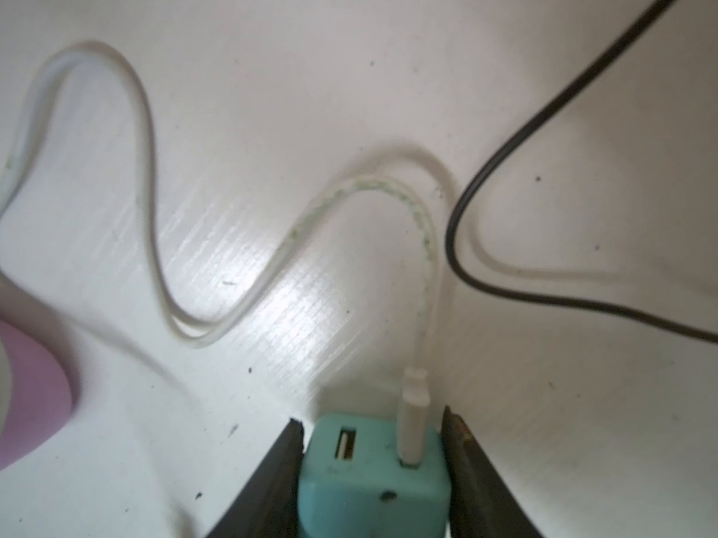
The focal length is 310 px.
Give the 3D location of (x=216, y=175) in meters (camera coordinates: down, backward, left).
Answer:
(-0.026, -0.091, 0.041)

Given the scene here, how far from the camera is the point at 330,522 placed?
0.248 feet

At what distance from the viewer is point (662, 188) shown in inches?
3.19

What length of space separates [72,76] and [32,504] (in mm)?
147

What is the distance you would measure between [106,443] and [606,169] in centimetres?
18.3

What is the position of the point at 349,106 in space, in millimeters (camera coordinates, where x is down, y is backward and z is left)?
(-41, -83, 2)

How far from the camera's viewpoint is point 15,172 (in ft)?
0.317

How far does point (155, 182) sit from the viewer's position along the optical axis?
9.3 centimetres

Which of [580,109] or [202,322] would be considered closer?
[580,109]

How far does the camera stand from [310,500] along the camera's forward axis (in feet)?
0.249

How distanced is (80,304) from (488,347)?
0.433 ft

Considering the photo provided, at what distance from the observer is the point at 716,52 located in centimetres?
7.3

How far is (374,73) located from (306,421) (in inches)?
4.04

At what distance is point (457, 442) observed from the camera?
0.084 meters

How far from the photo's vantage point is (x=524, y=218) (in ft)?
0.282

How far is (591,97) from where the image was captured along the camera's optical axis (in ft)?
0.255

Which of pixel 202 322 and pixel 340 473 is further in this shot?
pixel 202 322

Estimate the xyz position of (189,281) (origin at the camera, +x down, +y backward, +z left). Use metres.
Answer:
(0.004, -0.099, 0.053)

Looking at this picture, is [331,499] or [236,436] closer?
[331,499]

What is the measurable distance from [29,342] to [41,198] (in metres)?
0.044

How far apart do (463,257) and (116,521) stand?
15.9cm
